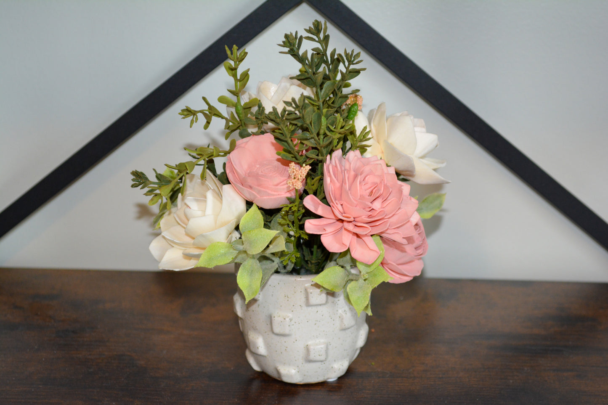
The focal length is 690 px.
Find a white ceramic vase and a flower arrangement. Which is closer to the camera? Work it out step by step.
White ceramic vase: pixel (300, 330), depth: about 53.7 cm
Flower arrangement: pixel (299, 181), depth: about 48.7 cm
Comparison: 48.7 < 53.7
Closer to the camera: flower arrangement
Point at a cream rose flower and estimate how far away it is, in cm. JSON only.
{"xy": [198, 222], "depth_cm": 50.7}
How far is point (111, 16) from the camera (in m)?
0.701
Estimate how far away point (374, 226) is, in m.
0.483
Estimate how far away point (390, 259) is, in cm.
52.7
